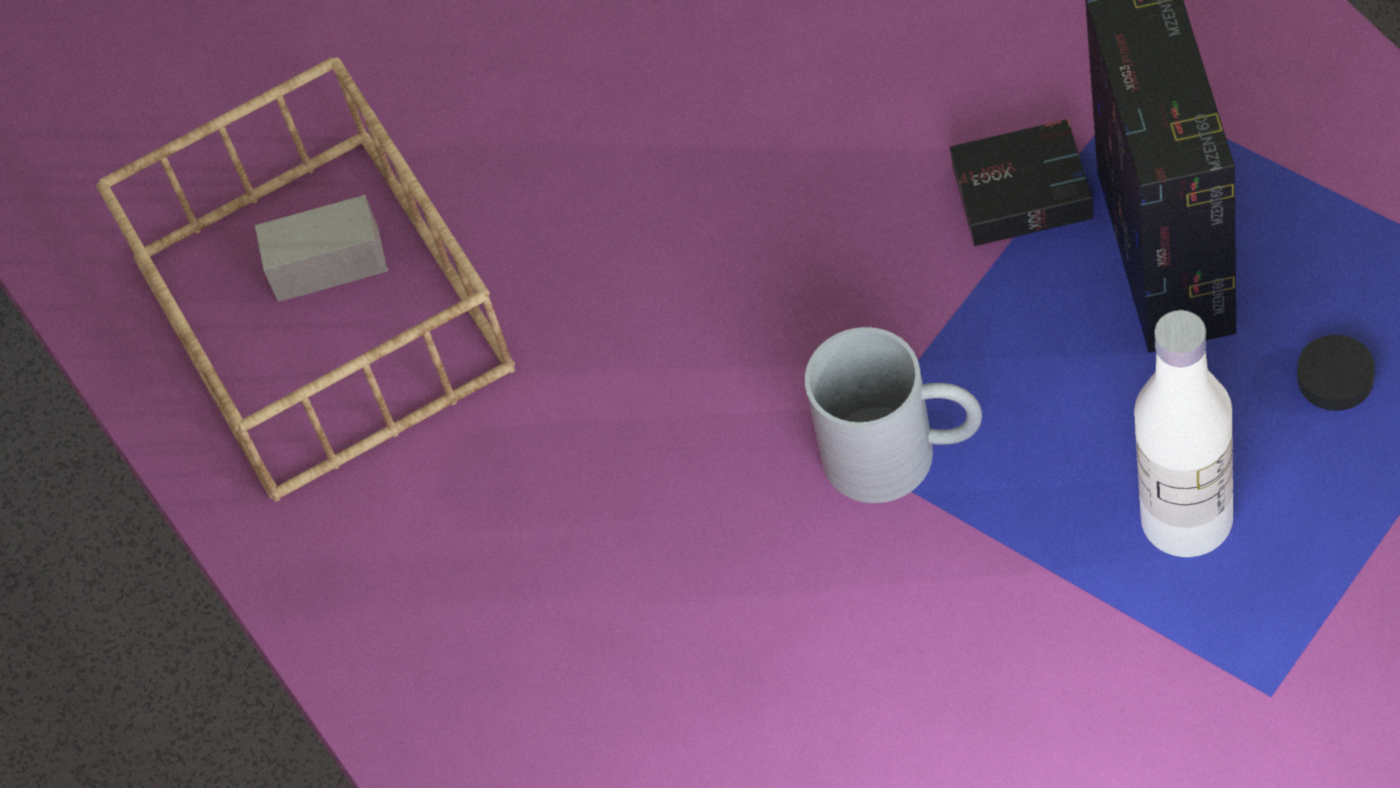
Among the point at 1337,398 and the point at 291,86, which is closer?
the point at 1337,398

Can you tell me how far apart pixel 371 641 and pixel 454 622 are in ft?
0.19

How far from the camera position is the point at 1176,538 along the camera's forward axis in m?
2.19

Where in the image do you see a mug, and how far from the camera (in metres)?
[872, 391], 2.272 metres

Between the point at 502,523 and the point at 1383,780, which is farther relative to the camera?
the point at 502,523

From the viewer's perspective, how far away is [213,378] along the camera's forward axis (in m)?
2.26

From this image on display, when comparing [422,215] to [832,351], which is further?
[422,215]

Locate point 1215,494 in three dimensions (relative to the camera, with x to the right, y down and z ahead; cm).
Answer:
(32.7, 6.4, 214.4)

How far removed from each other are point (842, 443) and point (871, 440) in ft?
0.07

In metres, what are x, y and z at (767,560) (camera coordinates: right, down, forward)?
(0.045, 0.111, 2.247)

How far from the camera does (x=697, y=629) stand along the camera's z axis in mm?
2228

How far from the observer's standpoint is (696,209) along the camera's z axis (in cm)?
240.0

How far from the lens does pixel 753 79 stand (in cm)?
245.2

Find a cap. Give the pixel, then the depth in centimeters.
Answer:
(1335, 372), 224.2 centimeters

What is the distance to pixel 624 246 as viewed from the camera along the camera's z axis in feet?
7.85

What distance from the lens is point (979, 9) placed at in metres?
2.46

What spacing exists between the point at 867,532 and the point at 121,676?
112.1 centimetres

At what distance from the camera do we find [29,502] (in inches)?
128.24

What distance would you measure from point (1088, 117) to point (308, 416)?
59.1 centimetres
